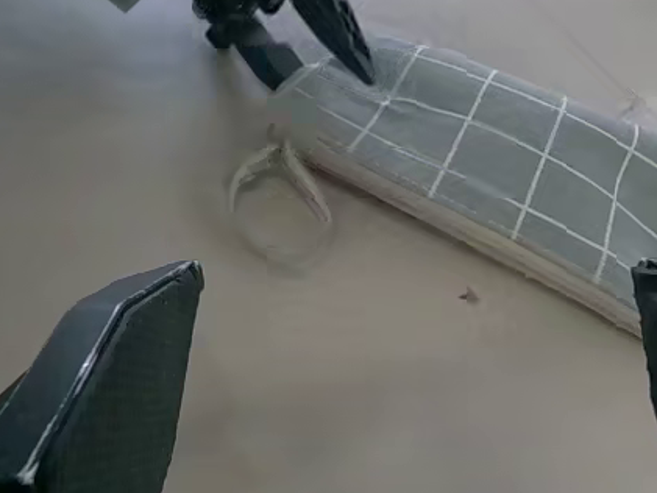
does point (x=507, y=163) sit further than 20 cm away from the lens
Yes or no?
yes
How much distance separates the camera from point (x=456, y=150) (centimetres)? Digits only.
29.4
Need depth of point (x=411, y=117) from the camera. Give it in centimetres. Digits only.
30.5
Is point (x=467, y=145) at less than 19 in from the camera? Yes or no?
yes
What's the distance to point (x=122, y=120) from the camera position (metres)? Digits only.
0.287
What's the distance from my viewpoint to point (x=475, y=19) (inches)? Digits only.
16.6
